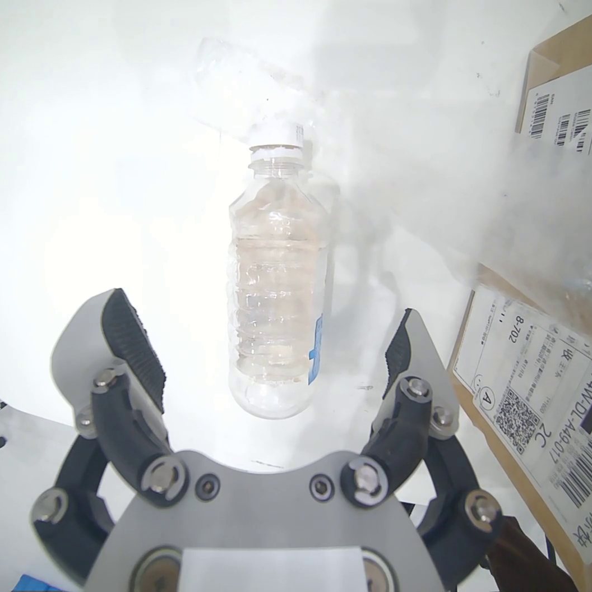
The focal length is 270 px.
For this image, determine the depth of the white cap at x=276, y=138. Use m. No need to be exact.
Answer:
Estimated at 0.13 meters.
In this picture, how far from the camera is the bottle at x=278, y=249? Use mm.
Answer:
Depth: 142 millimeters.
